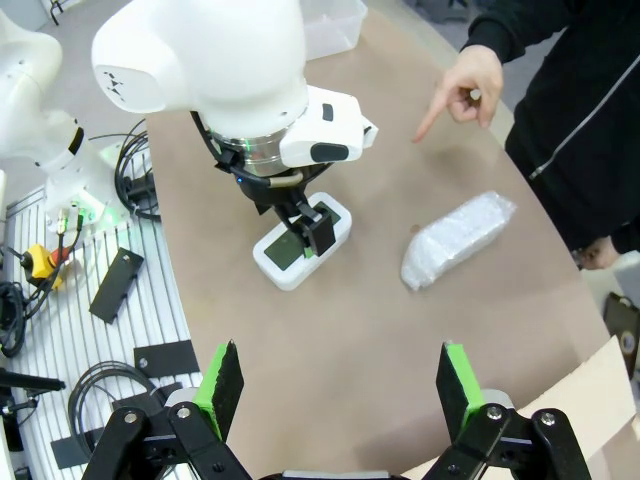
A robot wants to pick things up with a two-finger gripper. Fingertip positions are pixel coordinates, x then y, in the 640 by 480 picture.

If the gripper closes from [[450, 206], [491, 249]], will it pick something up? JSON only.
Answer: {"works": true}

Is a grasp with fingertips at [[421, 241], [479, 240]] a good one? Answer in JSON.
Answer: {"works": false, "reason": "too_narrow"}

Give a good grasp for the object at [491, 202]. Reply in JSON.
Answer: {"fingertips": [[448, 210], [475, 258]]}

